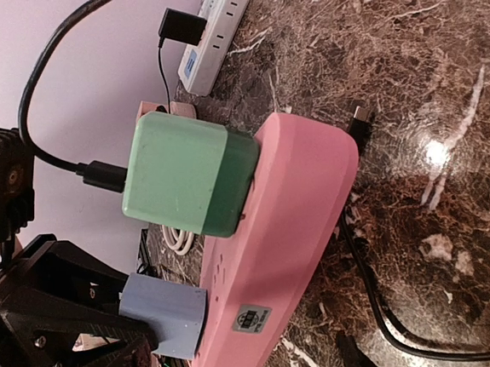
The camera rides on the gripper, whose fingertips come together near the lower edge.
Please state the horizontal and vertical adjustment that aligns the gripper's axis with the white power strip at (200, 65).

Left 0.046 metres, up 0.099 metres.

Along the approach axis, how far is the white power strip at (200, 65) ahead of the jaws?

0.288 metres.

